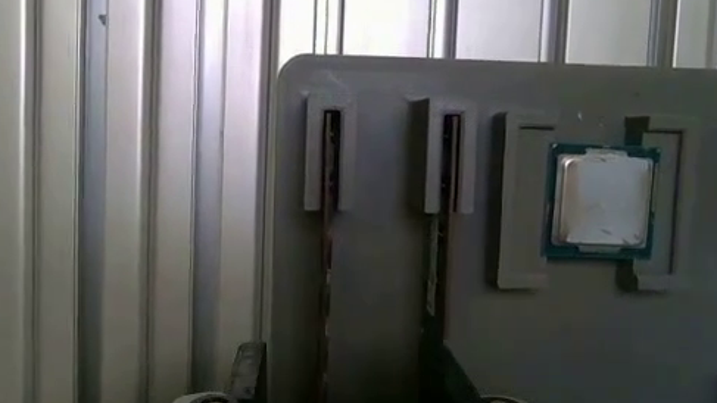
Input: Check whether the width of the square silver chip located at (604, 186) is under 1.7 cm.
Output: no
